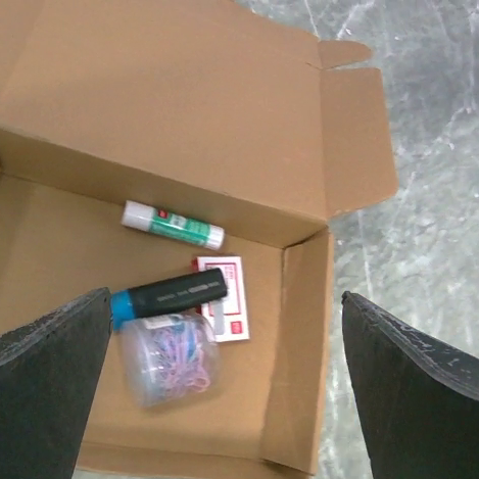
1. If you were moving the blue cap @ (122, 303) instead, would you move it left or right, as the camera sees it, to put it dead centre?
right
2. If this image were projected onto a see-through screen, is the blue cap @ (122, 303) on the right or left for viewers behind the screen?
right
